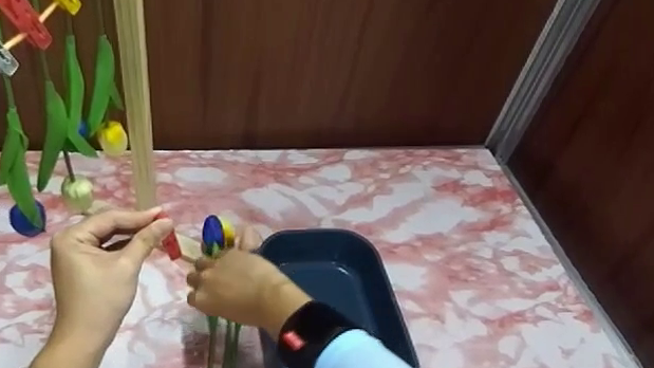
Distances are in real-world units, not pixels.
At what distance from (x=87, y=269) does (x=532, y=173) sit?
87.5 centimetres

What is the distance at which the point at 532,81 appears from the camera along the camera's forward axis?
3.397 feet

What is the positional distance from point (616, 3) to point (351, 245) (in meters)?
0.521

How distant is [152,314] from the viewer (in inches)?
27.68

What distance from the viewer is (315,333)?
0.501 m

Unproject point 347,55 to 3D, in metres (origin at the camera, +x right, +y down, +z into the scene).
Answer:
(0.029, -0.208, 0.928)

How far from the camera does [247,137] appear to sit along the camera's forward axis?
997 mm

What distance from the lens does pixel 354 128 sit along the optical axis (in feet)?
3.431

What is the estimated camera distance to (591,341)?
0.830 m

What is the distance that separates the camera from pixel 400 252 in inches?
34.43

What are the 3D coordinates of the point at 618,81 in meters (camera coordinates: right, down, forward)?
(0.409, -0.148, 0.906)

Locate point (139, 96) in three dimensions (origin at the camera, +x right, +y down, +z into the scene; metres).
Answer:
(-0.207, -0.098, 0.590)

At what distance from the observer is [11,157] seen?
0.422 m

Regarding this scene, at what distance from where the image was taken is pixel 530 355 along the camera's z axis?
0.792 meters
